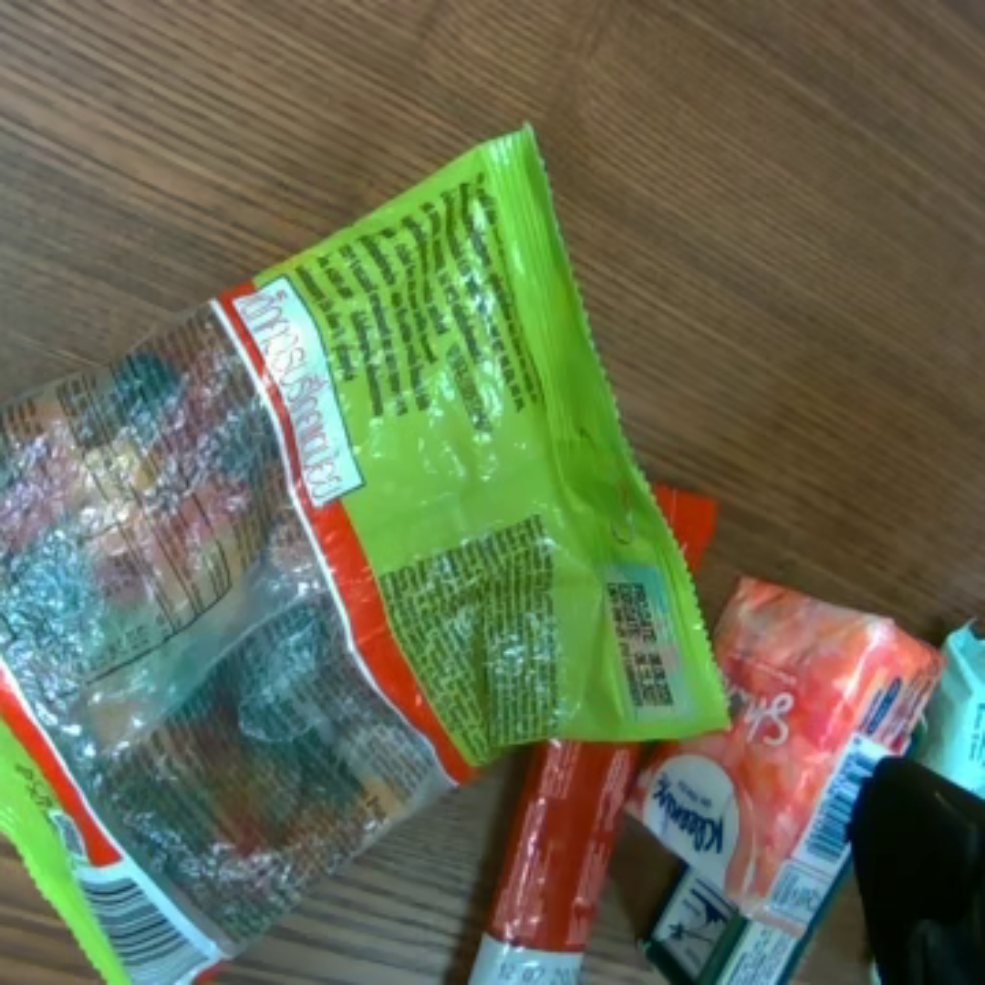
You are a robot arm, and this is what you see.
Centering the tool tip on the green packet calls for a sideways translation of 3 cm to the left.
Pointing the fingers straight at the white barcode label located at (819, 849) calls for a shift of 9 cm to the right and 9 cm down.
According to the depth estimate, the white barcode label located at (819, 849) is 20 cm from the camera.
